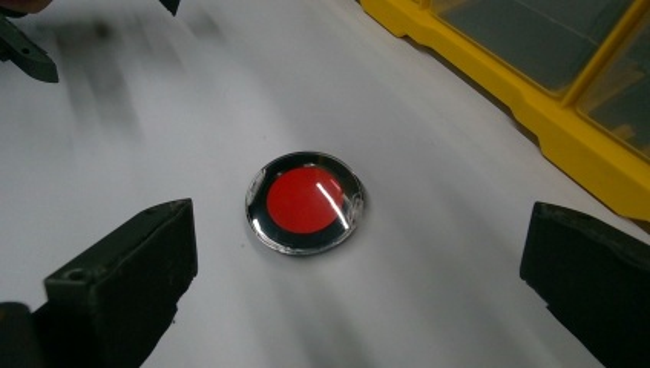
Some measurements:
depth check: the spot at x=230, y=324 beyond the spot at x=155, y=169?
no
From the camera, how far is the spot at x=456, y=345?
14.1 cm
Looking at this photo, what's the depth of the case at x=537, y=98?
18.8 cm
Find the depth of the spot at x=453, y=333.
14.4 cm
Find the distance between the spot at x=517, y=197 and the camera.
18.0 cm
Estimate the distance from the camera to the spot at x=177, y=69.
25.6 cm
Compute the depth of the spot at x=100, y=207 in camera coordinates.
18.8 cm
